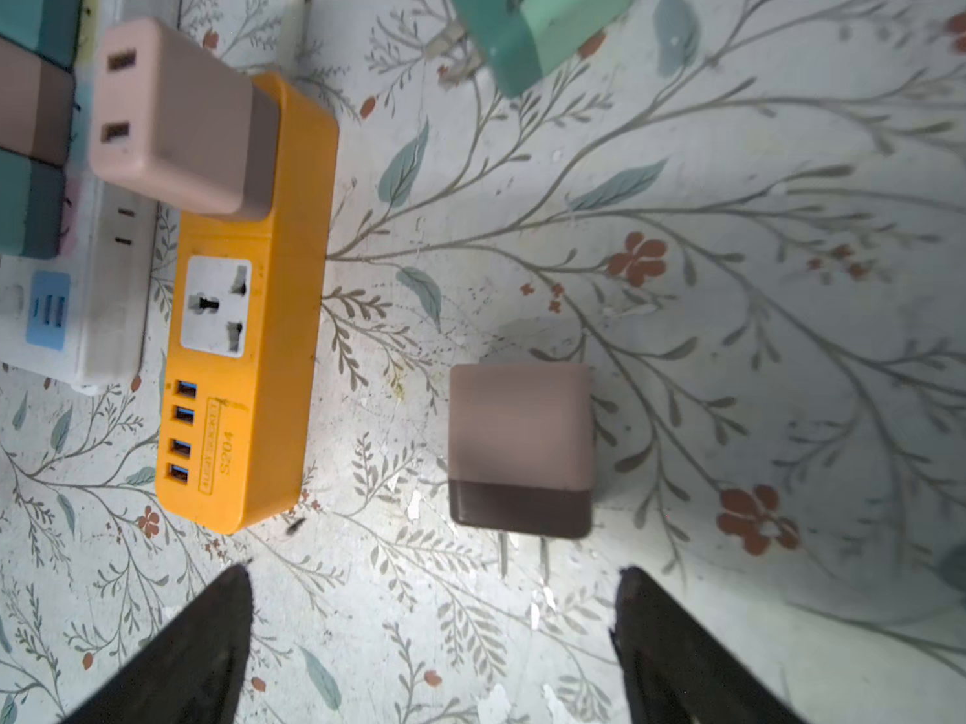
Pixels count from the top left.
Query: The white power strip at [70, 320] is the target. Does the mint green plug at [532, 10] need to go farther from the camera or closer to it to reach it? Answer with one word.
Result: farther
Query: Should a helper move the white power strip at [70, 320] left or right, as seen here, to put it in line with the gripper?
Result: right
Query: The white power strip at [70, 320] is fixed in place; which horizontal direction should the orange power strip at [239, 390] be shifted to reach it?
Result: left
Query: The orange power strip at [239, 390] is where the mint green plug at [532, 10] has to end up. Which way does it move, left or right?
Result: left
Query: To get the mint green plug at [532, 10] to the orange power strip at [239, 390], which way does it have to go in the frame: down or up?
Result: down
